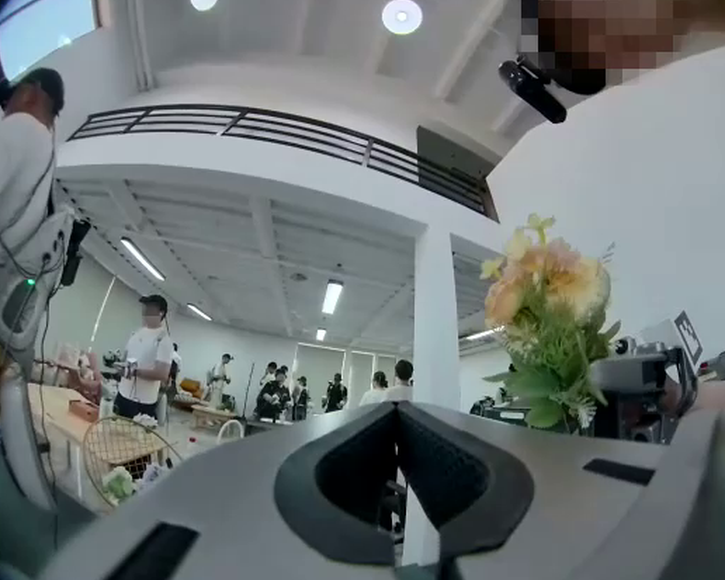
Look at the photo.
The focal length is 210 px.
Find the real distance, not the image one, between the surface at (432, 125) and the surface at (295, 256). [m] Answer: Around 2.99 m
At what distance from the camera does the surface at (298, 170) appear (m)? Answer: Around 1.53 m
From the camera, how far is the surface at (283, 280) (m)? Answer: Around 3.39 m
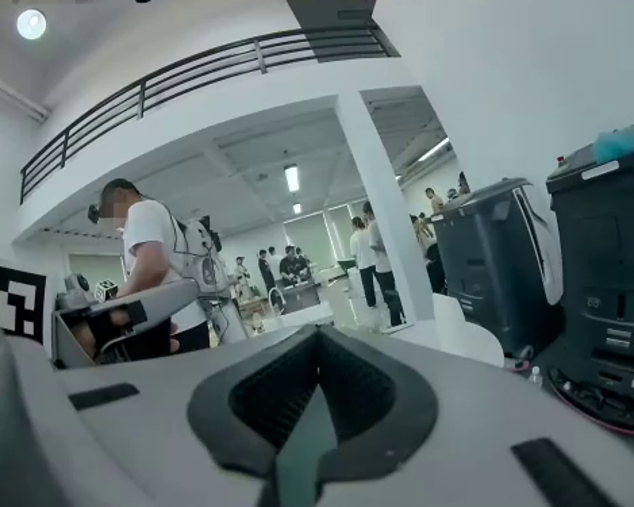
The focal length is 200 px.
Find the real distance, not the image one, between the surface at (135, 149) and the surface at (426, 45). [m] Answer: Around 3.08 m
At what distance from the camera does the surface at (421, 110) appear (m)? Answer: Around 2.52 m
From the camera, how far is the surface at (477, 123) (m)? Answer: Around 1.28 m
